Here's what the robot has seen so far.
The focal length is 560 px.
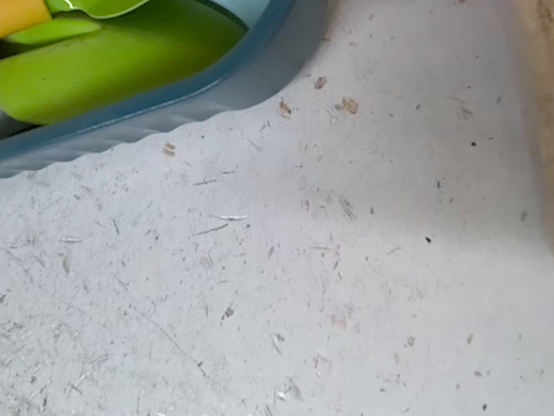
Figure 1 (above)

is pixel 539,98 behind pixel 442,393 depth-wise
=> no
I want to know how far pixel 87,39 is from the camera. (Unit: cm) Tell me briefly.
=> Roughly 21.1 cm from the viewpoint.
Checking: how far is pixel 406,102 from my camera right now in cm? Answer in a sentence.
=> That's 20.5 cm.
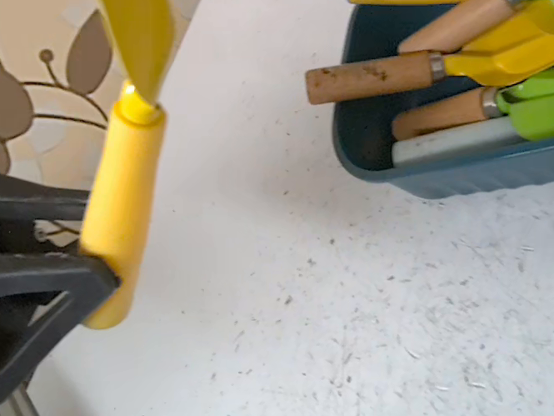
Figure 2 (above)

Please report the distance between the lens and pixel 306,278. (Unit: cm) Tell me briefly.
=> Approximately 42.5 cm.
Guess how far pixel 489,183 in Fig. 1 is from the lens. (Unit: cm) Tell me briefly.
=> Close to 19.5 cm.
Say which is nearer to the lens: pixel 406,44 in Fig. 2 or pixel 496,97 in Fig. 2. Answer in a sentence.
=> That's pixel 496,97 in Fig. 2.
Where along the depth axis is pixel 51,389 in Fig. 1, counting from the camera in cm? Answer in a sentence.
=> It's 24.8 cm away.
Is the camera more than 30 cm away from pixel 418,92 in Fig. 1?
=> no
